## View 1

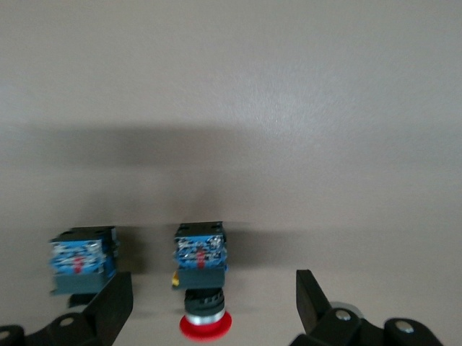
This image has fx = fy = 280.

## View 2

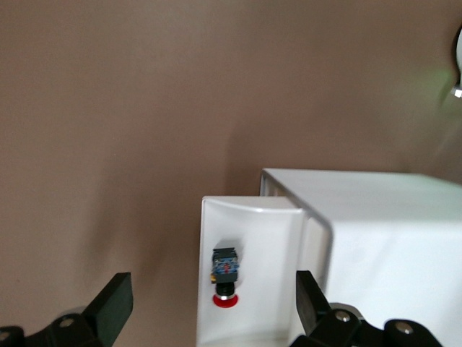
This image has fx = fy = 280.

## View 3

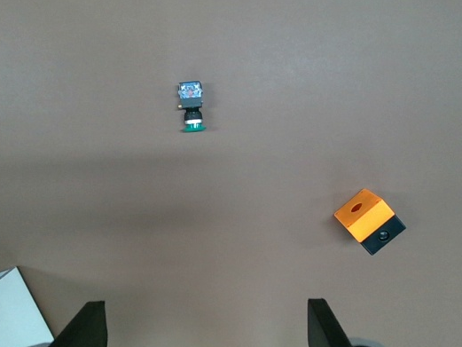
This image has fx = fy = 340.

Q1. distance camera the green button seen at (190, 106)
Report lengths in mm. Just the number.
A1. 546

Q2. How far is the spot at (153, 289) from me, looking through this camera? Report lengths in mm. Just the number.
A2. 639

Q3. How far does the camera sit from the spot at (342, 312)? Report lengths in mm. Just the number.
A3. 652

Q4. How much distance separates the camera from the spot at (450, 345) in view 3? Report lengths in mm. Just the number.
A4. 668

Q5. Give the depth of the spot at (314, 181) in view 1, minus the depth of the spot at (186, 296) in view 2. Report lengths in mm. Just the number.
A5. -385

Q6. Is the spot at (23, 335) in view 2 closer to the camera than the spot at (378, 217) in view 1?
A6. Yes.

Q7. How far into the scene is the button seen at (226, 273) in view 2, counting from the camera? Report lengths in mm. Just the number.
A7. 385

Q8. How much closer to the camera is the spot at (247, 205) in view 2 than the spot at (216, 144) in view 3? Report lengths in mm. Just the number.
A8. 228

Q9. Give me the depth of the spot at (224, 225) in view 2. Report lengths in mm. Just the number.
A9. 398

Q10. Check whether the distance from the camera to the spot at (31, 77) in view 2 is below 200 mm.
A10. No.

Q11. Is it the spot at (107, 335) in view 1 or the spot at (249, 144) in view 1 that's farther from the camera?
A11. spot at (249, 144) in view 1

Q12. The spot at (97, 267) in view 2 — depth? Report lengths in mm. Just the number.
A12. 545

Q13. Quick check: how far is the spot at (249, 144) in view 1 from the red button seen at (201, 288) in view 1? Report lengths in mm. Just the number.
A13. 108

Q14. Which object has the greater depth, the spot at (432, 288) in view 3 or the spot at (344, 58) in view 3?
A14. spot at (432, 288) in view 3

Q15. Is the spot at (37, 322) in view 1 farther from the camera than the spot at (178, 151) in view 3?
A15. No.

